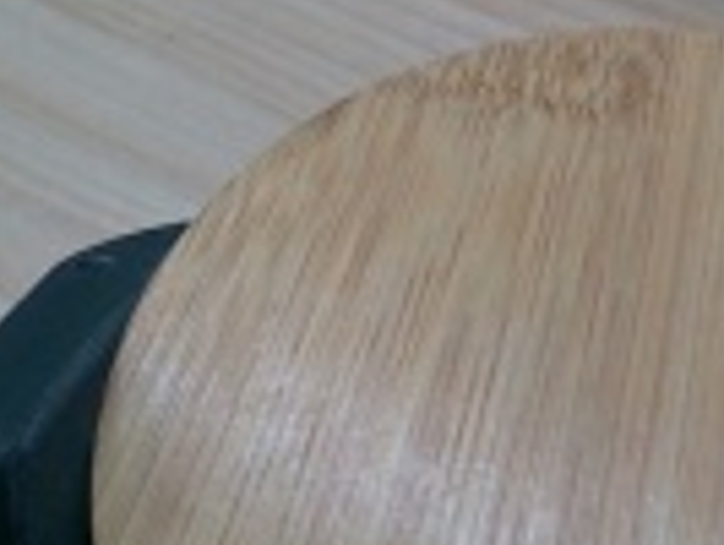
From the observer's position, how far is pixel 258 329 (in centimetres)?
7.8

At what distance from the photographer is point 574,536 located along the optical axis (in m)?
0.07

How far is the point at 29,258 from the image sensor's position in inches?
9.46

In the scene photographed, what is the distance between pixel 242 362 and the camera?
77 mm

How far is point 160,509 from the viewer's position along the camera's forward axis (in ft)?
0.23

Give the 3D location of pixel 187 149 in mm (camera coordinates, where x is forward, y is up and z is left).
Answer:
(257, 26, 36)

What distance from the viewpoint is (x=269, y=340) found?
0.254 feet

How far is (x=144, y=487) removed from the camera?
0.07m

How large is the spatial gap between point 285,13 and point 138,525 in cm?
22.9

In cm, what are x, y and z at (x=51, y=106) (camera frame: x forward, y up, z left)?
(27.3, 3.7, 6.8)

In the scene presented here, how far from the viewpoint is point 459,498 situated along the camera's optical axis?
6.8 cm

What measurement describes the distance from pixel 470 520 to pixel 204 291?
0.082ft
